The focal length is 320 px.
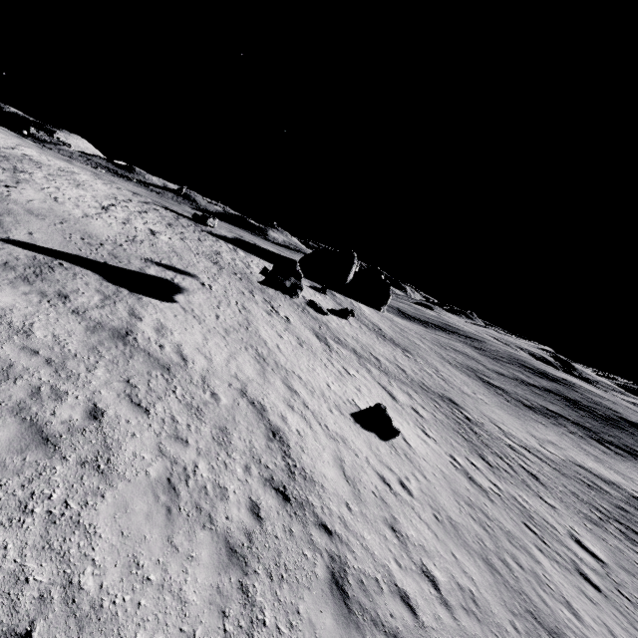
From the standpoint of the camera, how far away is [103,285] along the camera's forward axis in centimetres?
1235

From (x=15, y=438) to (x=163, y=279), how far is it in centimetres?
1168

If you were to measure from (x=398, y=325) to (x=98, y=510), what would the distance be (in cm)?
5414

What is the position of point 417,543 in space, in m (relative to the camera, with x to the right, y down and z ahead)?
(2.93, 6.70, 9.51)

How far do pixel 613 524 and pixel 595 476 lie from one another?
952 centimetres

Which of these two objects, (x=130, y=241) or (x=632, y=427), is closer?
(x=130, y=241)

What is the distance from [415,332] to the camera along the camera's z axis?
5947 centimetres

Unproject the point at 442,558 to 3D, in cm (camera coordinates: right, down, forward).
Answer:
(368, 717, 954)

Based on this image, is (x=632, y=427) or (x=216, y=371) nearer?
(x=216, y=371)

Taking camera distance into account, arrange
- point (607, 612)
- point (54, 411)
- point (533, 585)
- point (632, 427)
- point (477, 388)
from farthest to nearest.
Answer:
point (632, 427), point (477, 388), point (607, 612), point (533, 585), point (54, 411)

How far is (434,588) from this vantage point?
833cm

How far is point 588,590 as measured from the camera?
12.2 metres

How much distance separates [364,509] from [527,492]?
46.2 feet

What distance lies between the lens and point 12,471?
208 inches

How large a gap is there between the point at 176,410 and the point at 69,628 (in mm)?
4829

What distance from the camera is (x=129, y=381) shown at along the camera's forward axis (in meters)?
8.61

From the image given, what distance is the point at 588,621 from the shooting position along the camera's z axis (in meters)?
10.6

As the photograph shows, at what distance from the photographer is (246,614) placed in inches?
214

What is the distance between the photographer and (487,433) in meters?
25.1

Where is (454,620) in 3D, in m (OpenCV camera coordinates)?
(3.30, 7.36, 7.79)

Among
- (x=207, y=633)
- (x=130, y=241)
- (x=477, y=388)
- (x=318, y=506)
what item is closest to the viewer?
(x=207, y=633)

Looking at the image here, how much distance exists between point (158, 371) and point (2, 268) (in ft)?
19.3

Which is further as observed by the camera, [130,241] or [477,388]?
[477,388]
